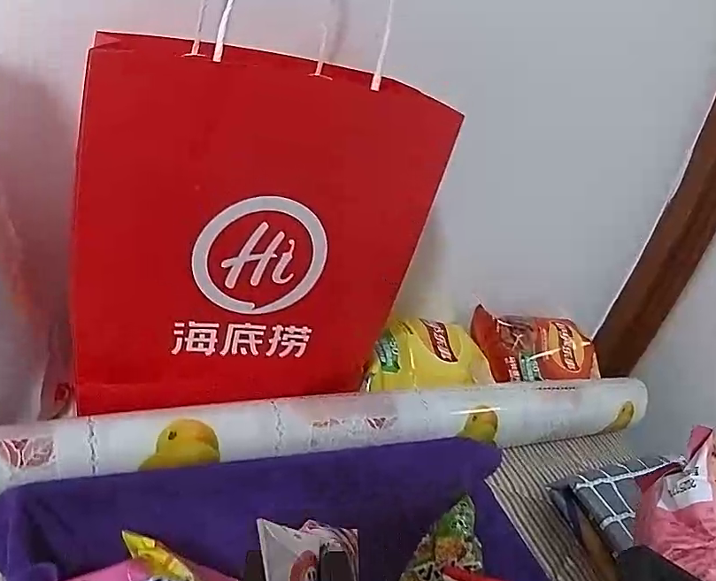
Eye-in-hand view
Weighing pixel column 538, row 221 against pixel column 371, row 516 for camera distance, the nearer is pixel column 371, row 516.
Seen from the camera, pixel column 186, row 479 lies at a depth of three hundred thirteen millimetres.
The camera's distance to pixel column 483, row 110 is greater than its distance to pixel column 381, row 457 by ninety-one millimetres.
